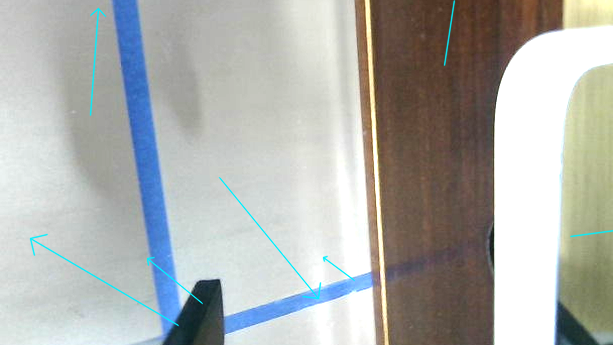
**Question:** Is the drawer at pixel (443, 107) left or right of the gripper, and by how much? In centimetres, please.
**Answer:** right by 3.7 cm

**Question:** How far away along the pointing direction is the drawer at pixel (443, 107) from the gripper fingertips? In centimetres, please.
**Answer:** 4.3 cm

